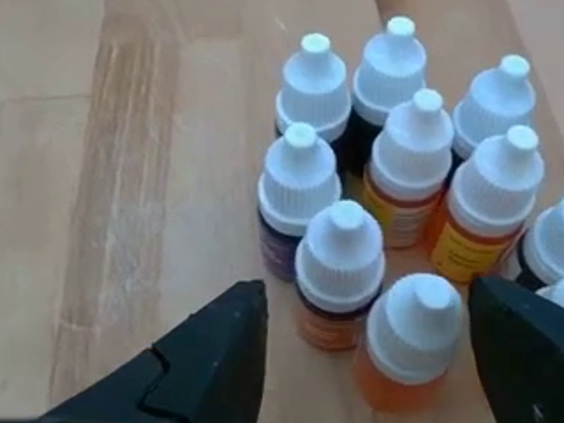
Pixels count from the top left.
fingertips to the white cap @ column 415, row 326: 0.017 m
